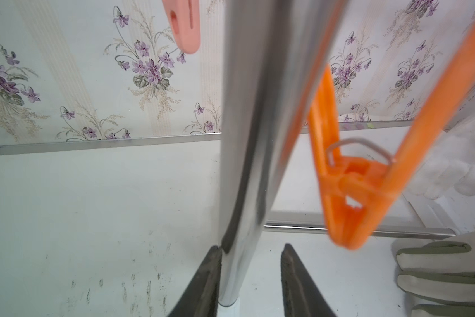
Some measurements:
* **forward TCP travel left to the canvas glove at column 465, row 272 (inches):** 3.4
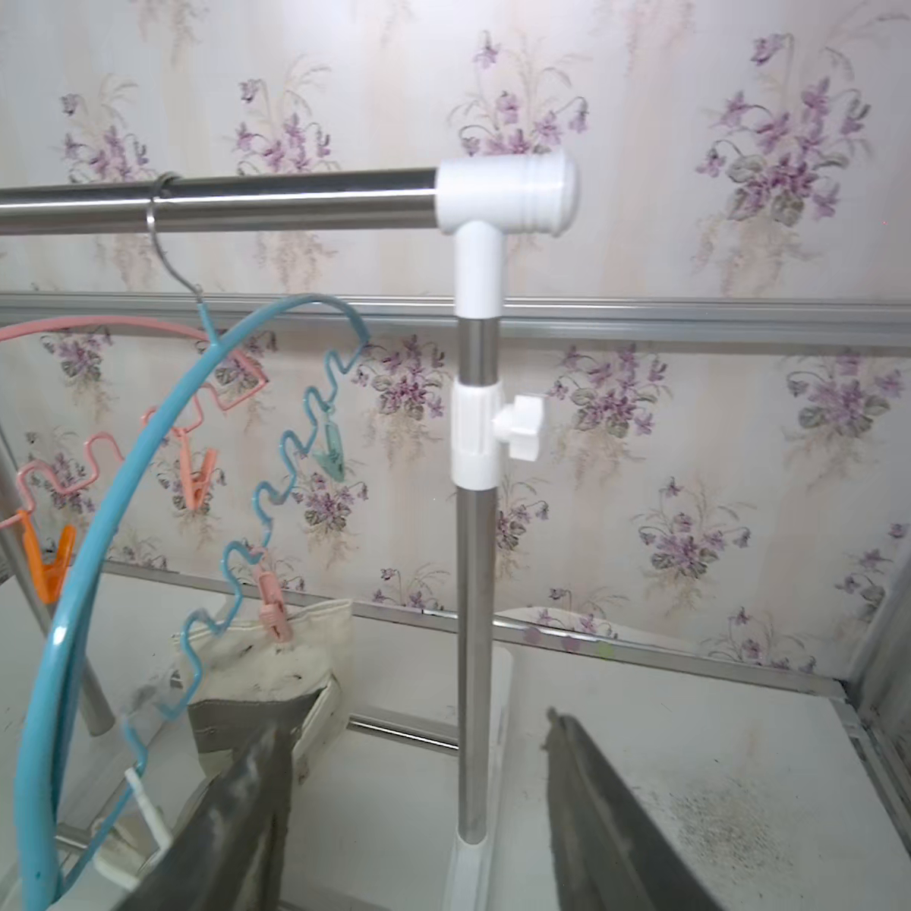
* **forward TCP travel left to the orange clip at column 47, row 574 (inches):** 10.1
